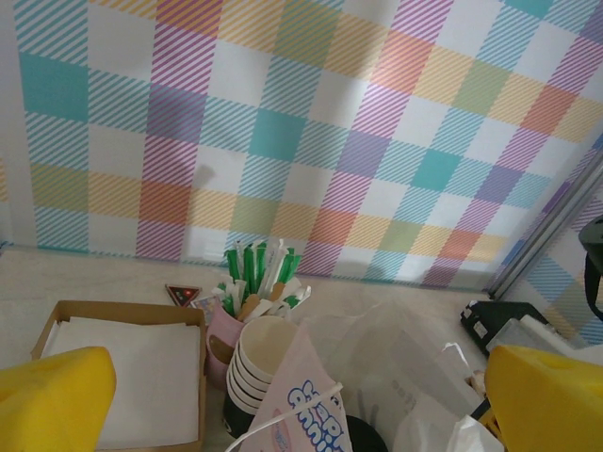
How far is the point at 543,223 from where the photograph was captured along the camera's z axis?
3.038ft

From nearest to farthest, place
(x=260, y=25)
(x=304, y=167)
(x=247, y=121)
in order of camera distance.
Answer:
1. (x=260, y=25)
2. (x=247, y=121)
3. (x=304, y=167)

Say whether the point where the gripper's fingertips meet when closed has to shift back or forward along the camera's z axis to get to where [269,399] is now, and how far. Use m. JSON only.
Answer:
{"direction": "forward", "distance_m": 0.240}

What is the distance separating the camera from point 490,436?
22.5 centimetres

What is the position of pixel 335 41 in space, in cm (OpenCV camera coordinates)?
(6.4, -29.9, 59.2)

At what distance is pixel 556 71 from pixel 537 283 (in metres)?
0.531

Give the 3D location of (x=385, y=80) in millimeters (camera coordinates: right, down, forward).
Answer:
(157, -257, 644)

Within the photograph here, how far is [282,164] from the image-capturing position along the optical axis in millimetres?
702

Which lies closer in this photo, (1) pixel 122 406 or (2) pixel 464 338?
(1) pixel 122 406

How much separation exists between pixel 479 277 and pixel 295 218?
1.900 ft

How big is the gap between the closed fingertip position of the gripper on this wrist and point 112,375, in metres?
0.048

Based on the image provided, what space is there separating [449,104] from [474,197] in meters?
0.250

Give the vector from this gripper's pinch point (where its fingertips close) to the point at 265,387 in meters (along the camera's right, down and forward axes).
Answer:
(-0.035, 0.143, 0.317)

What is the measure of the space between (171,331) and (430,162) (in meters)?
0.590

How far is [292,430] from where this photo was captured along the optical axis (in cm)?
30.1

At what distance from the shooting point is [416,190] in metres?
0.799

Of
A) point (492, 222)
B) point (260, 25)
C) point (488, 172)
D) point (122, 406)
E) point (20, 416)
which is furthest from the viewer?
point (492, 222)

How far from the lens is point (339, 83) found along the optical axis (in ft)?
2.074

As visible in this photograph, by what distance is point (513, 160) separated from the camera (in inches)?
31.58

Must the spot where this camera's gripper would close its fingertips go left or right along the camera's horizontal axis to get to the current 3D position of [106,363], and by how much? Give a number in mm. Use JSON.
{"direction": "left", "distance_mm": 48}

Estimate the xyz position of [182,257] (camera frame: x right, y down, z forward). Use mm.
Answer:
(-240, 64, 780)

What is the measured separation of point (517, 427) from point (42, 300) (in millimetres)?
691

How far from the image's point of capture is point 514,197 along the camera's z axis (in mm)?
866

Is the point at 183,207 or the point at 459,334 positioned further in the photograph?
the point at 459,334

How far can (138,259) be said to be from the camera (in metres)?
0.738

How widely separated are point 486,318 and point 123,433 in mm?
724

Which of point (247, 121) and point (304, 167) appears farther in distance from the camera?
point (304, 167)
